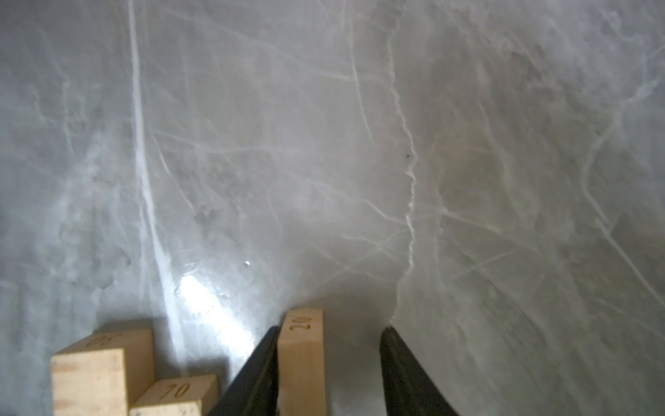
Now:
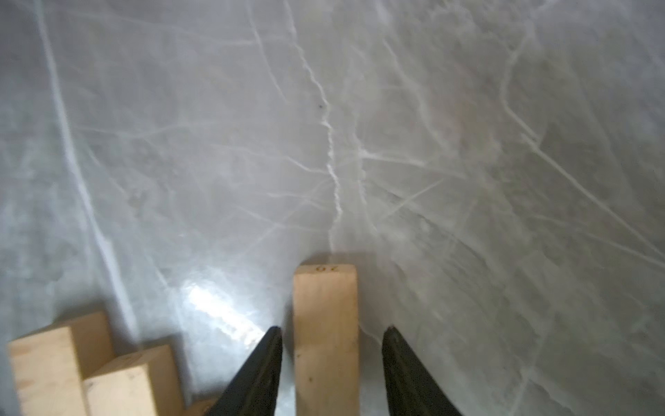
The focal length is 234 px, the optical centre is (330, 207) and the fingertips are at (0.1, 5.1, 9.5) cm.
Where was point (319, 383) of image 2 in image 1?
out of view
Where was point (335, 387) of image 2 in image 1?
out of view
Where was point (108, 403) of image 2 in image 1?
out of view
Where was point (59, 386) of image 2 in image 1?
[102, 412]
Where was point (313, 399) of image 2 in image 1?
out of view
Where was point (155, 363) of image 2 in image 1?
[206, 399]
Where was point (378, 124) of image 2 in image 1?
[461, 184]
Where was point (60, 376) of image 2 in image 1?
[105, 401]
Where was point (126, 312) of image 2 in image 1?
[175, 333]
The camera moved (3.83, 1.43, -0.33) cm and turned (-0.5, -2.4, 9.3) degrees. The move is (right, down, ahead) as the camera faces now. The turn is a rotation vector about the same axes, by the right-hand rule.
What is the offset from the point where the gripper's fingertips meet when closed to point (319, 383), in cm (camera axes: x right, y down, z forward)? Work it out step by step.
In image 1: out of view, so can't triangulate
Depth ≈ 8.6 cm
Right of the camera ≈ -0.4 cm
Down from the camera ≈ 6.1 cm
Offset = (right, down, depth) − fingertips = (-0.4, 6.1, 8.6) − (0.1, 5.1, 9.5) = (-0.5, 1.0, -0.9) cm
Would closing now pinch that exact spot? yes
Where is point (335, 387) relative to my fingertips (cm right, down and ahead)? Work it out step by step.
In image 1: out of view, so can't triangulate
Depth ≈ 8.6 cm
Right of the camera ≈ 0.2 cm
Down from the camera ≈ 6.2 cm
Offset = (right, down, depth) − fingertips = (0.2, 6.2, 8.6) − (0.1, 5.1, 9.5) = (0.1, 1.1, -0.9) cm
Would closing now pinch that exact spot? yes
